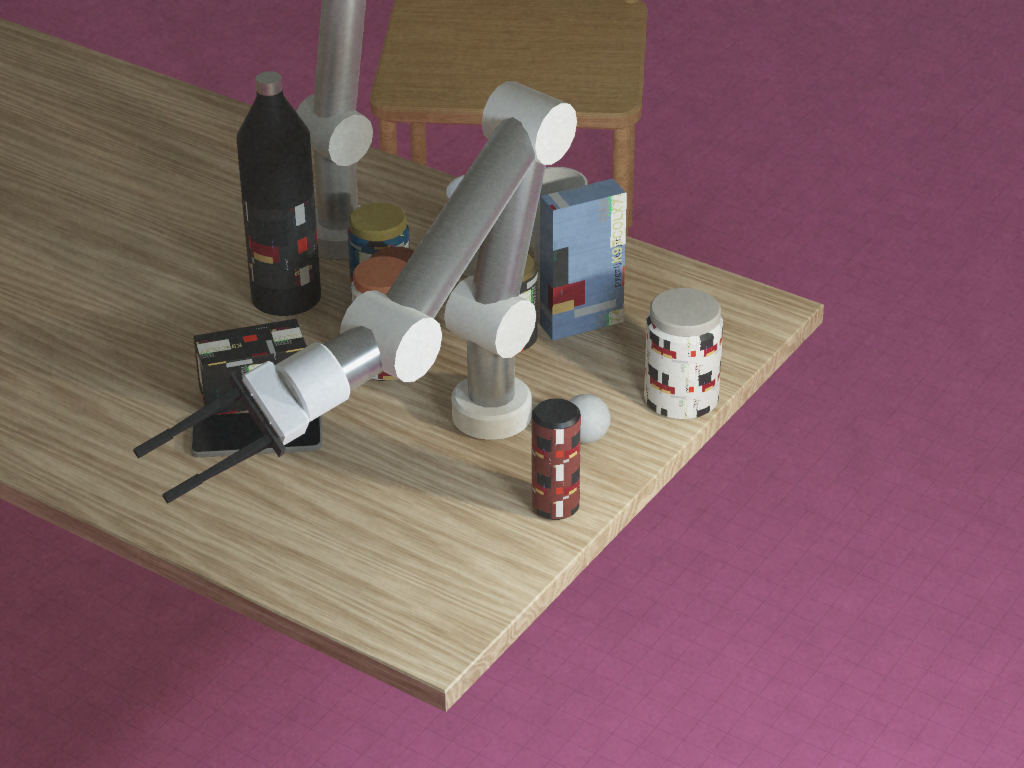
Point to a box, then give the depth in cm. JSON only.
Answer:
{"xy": [582, 258], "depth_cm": 271.4}

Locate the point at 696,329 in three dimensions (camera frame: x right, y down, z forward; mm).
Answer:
(208, -62, 2561)

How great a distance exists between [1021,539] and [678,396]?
106.8 centimetres

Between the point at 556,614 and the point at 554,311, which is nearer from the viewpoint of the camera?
the point at 554,311

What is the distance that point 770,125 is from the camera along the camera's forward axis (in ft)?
14.716

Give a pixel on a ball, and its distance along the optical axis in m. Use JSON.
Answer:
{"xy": [592, 417], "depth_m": 2.568}

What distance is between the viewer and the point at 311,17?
4867mm

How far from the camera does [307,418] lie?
223.5 centimetres

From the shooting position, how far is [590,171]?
4.351 m

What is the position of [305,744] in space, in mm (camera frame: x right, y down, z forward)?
(-286, 499, 3138)

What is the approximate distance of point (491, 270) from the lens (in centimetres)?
251.0

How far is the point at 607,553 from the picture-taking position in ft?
11.338

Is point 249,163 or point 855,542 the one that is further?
point 855,542

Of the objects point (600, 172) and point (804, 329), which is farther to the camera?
point (600, 172)

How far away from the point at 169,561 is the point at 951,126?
2478mm

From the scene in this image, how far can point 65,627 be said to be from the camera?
3.332 meters

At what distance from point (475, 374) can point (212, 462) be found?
1.036ft

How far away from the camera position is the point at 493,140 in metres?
2.425

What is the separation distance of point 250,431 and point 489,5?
1.502 metres
